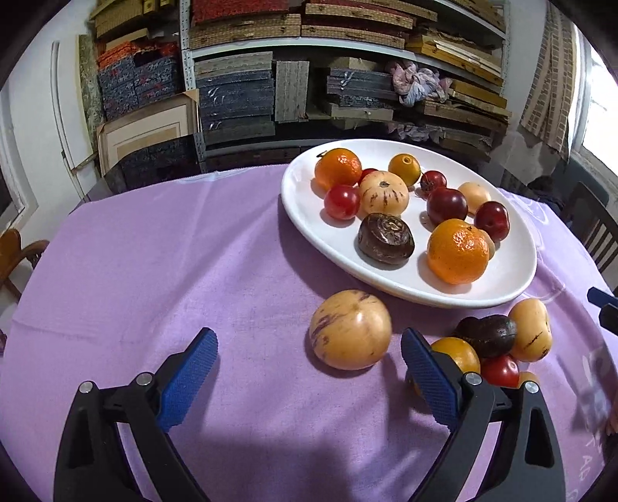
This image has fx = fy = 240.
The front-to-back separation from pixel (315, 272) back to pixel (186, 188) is 9.4 cm.
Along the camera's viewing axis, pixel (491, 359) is 9.8 cm out.
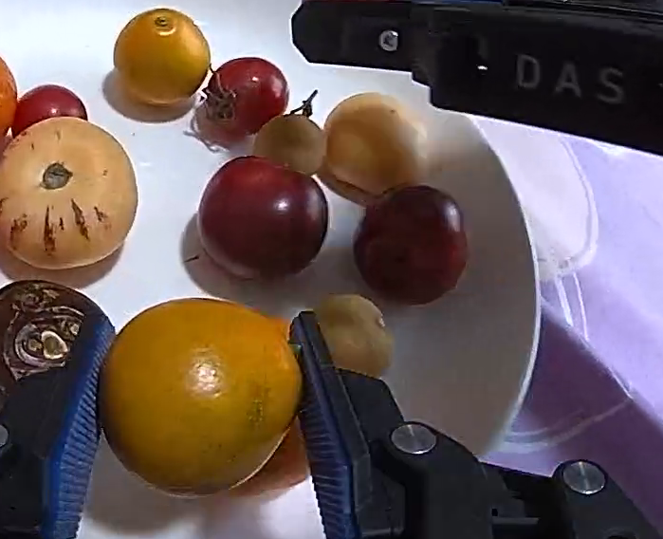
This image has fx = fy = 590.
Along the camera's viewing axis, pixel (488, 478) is 8.5 cm out.
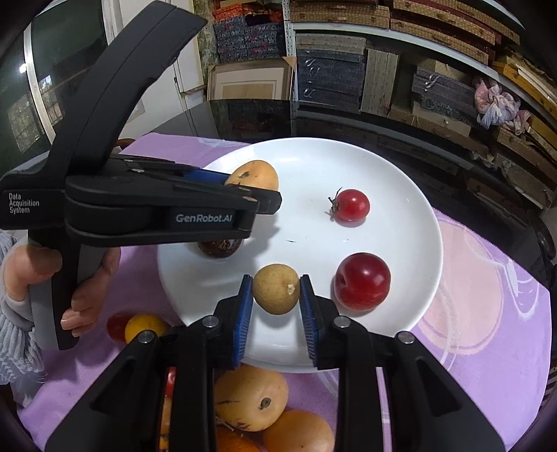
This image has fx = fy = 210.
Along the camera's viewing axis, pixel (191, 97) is 124.9 cm out.
